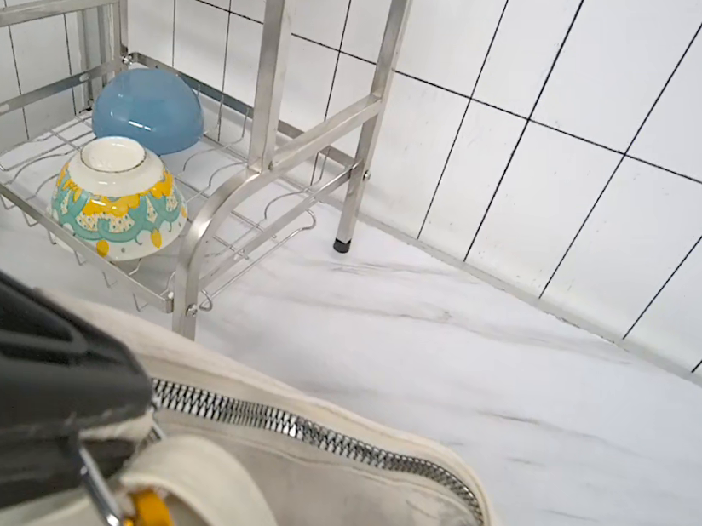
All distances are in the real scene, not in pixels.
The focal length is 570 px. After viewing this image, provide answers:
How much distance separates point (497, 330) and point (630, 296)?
0.125 m

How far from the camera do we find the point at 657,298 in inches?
22.35

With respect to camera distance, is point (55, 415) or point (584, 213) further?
point (584, 213)

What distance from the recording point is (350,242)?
58.1 centimetres

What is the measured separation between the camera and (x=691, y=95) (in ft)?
1.609

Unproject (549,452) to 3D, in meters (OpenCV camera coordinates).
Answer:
(0.140, 0.132, 0.462)

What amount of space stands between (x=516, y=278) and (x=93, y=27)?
54.7 centimetres

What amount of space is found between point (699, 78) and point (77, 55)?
64.6 cm

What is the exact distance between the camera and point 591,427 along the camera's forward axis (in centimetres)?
49.0

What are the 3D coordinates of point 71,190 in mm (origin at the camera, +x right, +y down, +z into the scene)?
(-217, -53, 409)

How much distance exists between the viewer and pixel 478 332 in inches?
21.14

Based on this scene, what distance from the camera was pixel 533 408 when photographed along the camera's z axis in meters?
0.489

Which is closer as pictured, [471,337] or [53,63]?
[471,337]

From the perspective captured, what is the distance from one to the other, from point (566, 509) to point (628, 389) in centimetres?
13.7

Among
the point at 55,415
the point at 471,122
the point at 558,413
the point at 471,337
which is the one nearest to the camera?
the point at 55,415

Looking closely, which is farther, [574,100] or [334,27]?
[334,27]

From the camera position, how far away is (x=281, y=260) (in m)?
0.549

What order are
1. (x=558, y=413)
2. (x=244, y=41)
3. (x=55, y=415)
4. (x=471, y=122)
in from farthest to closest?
(x=244, y=41) → (x=471, y=122) → (x=558, y=413) → (x=55, y=415)

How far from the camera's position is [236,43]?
2.065 feet

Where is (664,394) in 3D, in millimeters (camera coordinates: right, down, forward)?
(245, 102, 532)

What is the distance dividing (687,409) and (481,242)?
210 millimetres

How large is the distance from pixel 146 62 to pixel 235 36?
10.6cm

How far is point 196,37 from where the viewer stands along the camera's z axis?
0.648m
